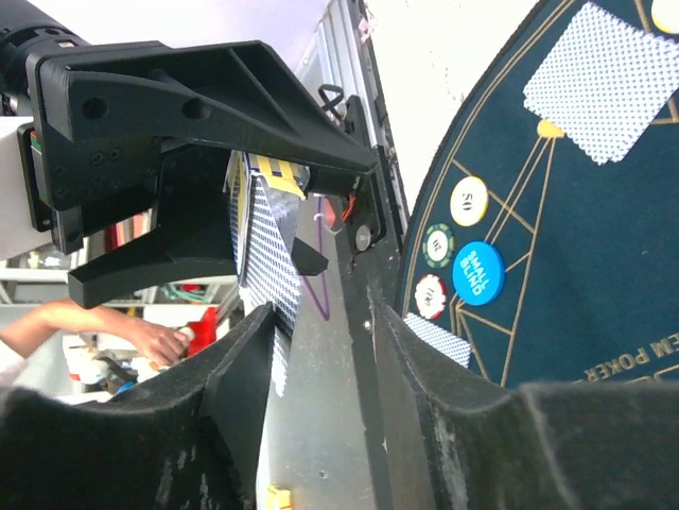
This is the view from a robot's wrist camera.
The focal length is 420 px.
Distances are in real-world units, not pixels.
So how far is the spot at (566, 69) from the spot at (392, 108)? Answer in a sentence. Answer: The real-world distance between the spot at (566, 69) and the spot at (392, 108) is approximately 0.218 m.
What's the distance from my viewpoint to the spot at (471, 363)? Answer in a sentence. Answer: Relative to the camera, the spot at (471, 363) sits at a depth of 0.336 m.
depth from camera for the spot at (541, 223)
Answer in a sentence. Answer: The camera is separated from the spot at (541, 223) by 0.285 m.
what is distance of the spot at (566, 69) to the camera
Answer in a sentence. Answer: Along the camera's viewing axis, the spot at (566, 69) is 0.273 m out.
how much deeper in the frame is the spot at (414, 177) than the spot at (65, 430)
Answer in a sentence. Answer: Taking the spot at (65, 430) as the reference, the spot at (414, 177) is farther away by 0.383 m.
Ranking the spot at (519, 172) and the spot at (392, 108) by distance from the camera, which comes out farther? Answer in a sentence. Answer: Of the spot at (519, 172) and the spot at (392, 108), the one with the larger depth is the spot at (392, 108).
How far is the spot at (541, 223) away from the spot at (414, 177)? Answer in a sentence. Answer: Taking depth into account, the spot at (541, 223) and the spot at (414, 177) are 0.162 m apart.
